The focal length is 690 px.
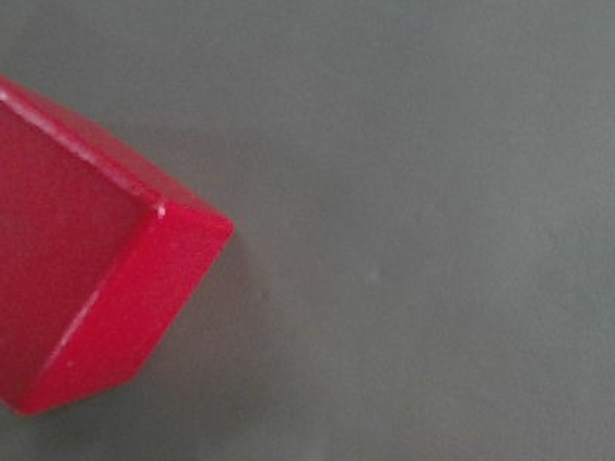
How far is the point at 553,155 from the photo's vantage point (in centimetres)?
16.7

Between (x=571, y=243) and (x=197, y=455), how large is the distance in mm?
108

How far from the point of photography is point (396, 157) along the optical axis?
6.81 inches

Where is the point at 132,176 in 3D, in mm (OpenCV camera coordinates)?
(-33, -10, 133)

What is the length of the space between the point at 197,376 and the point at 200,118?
0.218 feet

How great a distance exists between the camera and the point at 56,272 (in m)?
0.131

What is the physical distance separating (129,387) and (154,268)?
0.051 metres

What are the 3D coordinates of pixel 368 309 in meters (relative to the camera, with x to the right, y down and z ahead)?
(0.015, 0.020, 0.171)

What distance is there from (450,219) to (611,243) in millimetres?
39

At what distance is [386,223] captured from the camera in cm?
17.2

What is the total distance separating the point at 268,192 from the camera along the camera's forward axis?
0.178 m

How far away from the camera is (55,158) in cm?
13.3

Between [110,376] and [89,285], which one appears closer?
[89,285]

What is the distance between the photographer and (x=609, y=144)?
0.542ft

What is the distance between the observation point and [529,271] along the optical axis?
16.6 cm

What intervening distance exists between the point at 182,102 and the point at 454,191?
74 millimetres

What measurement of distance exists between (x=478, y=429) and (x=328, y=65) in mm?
98

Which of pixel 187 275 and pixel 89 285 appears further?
pixel 187 275

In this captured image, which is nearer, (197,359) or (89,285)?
(89,285)

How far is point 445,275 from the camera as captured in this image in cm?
16.9

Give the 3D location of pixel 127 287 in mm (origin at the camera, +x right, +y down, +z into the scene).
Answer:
(-35, 11, 137)
